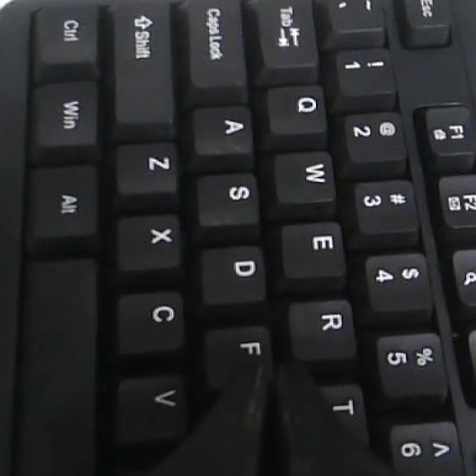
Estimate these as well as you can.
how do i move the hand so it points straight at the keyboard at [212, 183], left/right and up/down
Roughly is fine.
left: 1 centimetre, up: 4 centimetres

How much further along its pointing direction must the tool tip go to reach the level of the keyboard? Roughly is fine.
4 centimetres

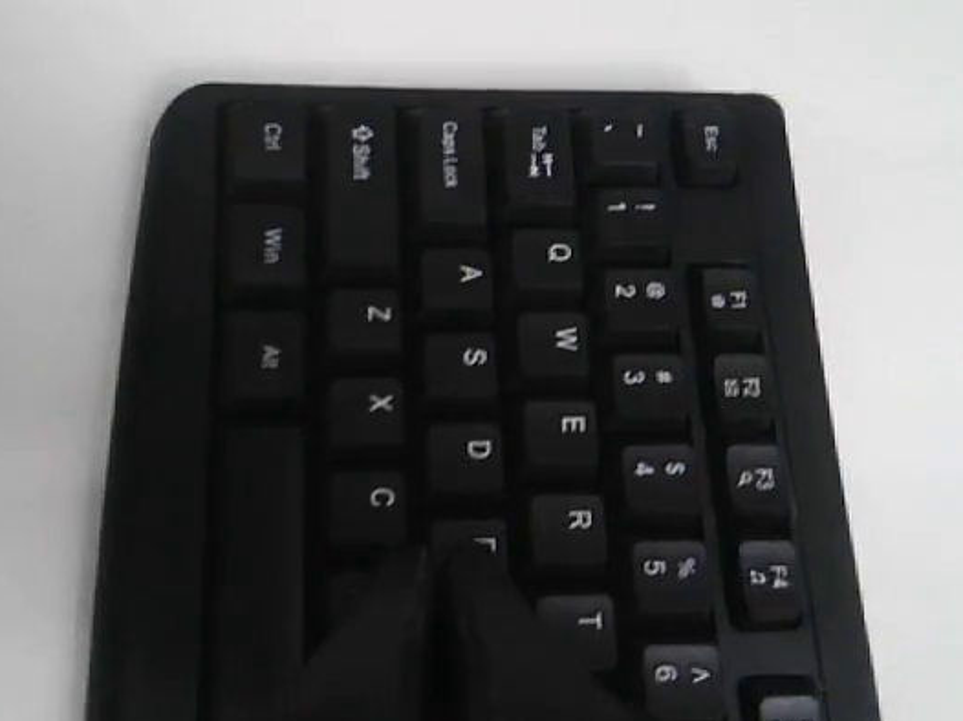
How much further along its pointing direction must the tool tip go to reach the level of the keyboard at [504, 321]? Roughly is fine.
8 centimetres

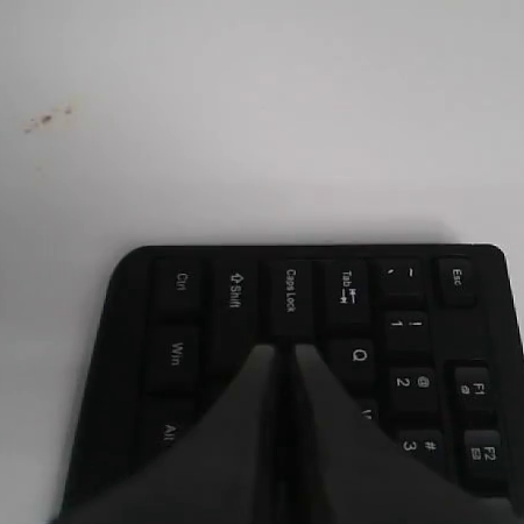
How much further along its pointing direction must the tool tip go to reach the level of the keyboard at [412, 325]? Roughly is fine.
7 centimetres

